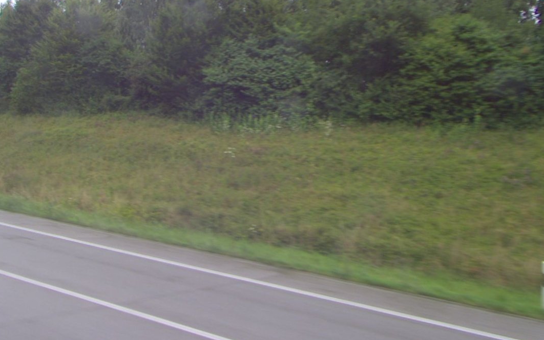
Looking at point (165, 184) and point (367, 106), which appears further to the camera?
point (367, 106)

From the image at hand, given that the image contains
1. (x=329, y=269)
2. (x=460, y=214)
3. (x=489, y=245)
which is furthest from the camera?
(x=460, y=214)

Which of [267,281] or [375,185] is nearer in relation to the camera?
[267,281]

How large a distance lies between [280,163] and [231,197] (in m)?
3.98

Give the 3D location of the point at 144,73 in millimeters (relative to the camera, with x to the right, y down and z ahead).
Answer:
(-8069, -5837, 31283)

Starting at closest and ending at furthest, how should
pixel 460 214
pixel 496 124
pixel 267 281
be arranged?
pixel 267 281 → pixel 460 214 → pixel 496 124

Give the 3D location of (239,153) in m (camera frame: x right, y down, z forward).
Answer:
(-1.52, -0.71, 23.19)

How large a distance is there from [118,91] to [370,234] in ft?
74.4

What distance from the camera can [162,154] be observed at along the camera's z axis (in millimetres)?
24011

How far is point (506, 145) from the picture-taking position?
72.5ft

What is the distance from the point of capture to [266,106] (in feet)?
87.7

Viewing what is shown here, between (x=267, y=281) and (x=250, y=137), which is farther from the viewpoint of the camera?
(x=250, y=137)

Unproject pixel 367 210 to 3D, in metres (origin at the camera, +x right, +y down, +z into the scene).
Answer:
(3.07, 1.29, 17.05)

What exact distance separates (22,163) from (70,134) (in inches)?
168

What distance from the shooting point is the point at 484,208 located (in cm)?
1702

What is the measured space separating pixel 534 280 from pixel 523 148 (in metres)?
9.52

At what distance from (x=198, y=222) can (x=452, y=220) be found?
8107 mm

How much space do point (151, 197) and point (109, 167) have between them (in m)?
5.10

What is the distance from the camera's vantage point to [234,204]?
18.3 metres

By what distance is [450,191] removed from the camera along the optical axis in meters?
18.2

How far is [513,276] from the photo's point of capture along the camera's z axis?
44.9 feet

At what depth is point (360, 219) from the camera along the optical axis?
1636 centimetres

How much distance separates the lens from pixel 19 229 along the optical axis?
11804 mm
